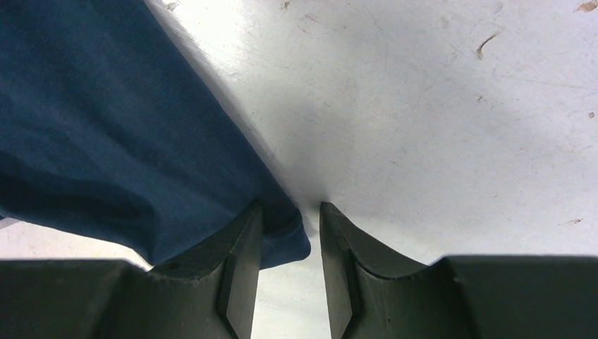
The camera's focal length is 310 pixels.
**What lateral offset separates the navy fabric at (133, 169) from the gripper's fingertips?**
6.8 cm left.

